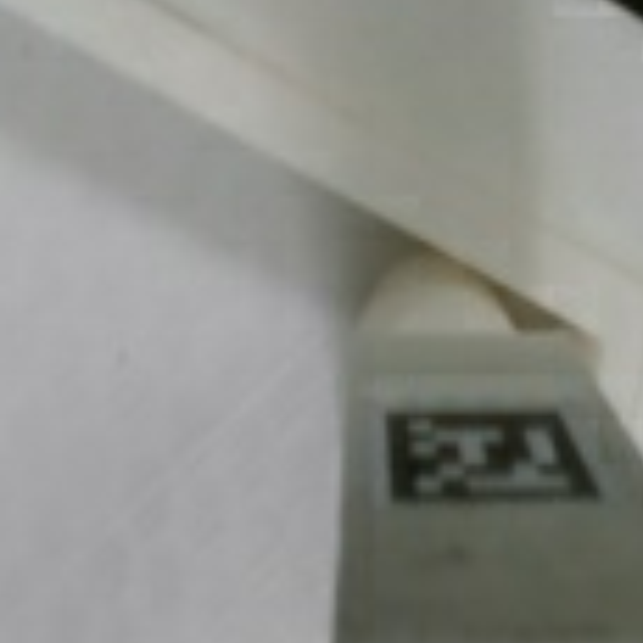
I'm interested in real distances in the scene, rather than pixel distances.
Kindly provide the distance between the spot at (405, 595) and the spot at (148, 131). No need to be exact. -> 10cm.
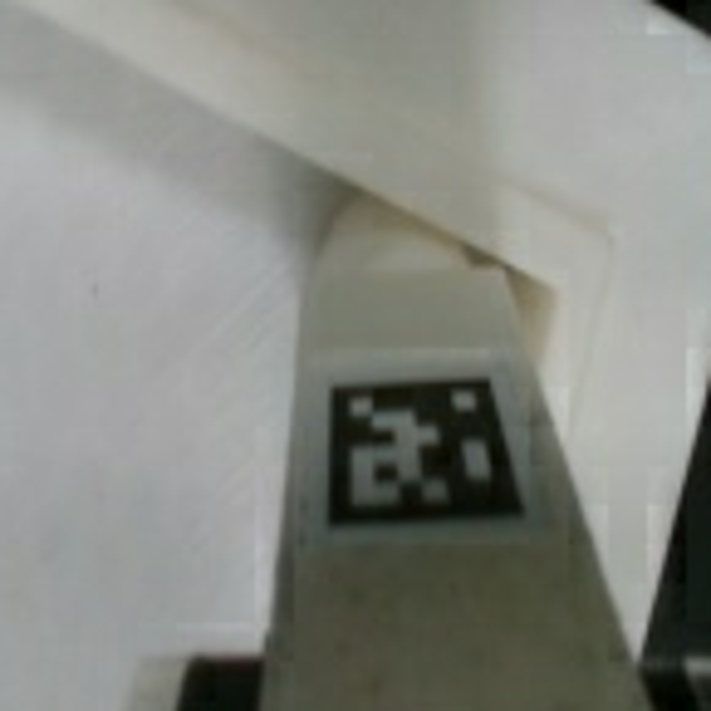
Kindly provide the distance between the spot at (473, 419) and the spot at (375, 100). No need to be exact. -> 4cm.
